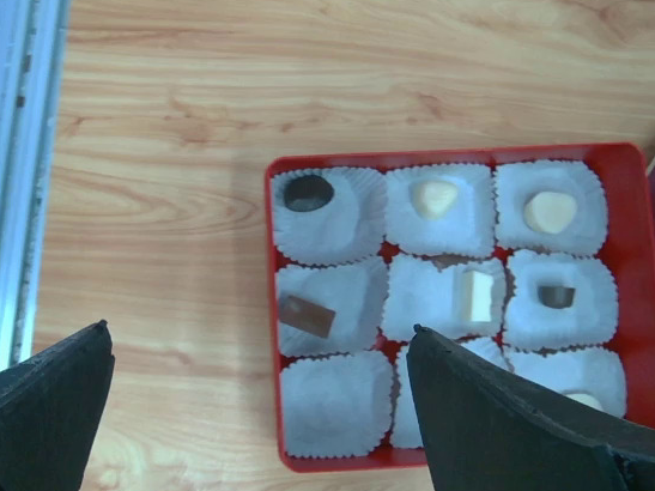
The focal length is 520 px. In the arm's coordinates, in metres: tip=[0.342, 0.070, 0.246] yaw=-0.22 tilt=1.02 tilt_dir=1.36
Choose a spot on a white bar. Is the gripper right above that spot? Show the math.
White bar: pixel (473, 294)
Going straight down, the gripper lands at: (265, 340)
Offset right in the image ≈ 0.146 m
Offset up in the image ≈ 0.033 m
Image right, in the arm's axes = (cos(yaw), sin(yaw)) = (cos(-0.22), sin(-0.22)) = (0.976, -0.218)
Image up, in the arm's axes = (-sin(yaw), cos(yaw)) = (0.218, 0.976)
Move = offset right · image right + offset up · image up = 0.146 · (0.976, -0.218) + 0.033 · (0.218, 0.976) = (0.150, 0.000) m
New position = tip + move = (0.342, 0.070) + (0.150, 0.000) = (0.492, 0.070) m
Length of the move = √(0.150² + 0.000²) = 0.150 m
Lined up (within 0.02 m)? 0.150 ≥ 0.02, so no
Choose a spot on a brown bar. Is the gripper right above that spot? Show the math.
Brown bar: pixel (307, 315)
Going straight down, the gripper lands at: (265, 340)
Offset right in the image ≈ 0.029 m
Offset up in the image ≈ 0.018 m
Image right, in the arm's axes = (cos(yaw), sin(yaw)) = (cos(-0.22), sin(-0.22)) = (0.976, -0.218)
Image up, in the arm's axes = (-sin(yaw), cos(yaw)) = (0.218, 0.976)
Move = offset right · image right + offset up · image up = 0.029 · (0.976, -0.218) + 0.018 · (0.218, 0.976) = (0.032, 0.011) m
New position = tip + move = (0.342, 0.070) + (0.032, 0.011) = (0.374, 0.081) m
Length of the move = √(0.032² + 0.011²) = 0.034 m
Lined up (within 0.02 m)? 0.034 ≥ 0.02, so no
